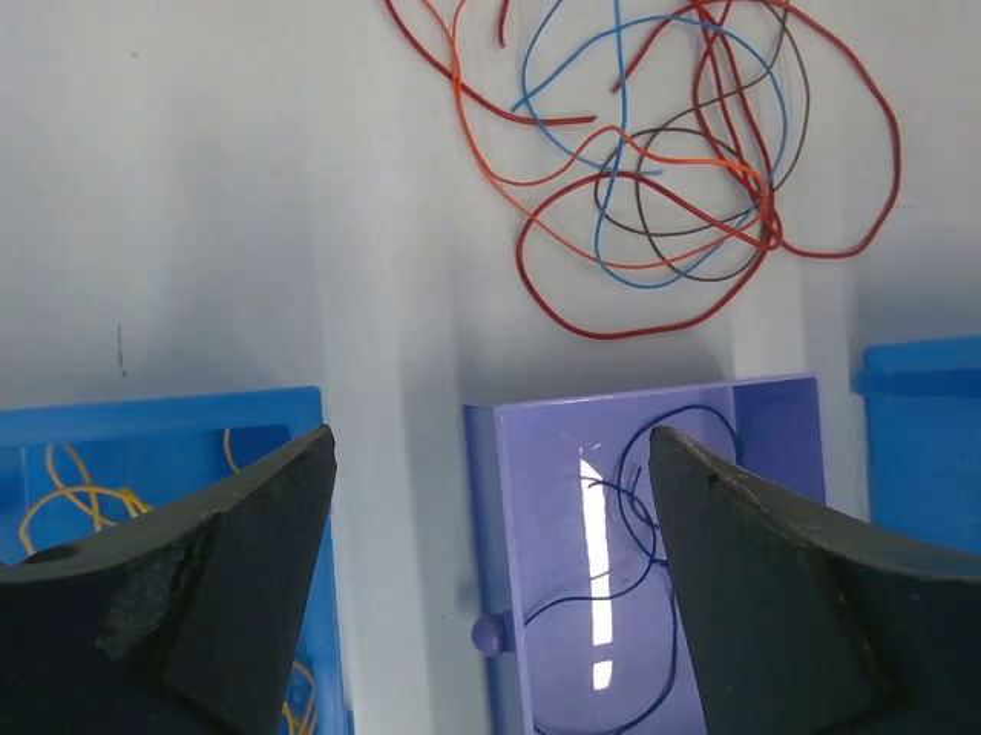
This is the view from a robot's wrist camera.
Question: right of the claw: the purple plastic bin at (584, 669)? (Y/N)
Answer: Y

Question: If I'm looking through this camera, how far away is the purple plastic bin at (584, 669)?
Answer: 13.1 inches

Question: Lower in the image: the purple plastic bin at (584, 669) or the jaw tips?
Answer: the purple plastic bin at (584, 669)

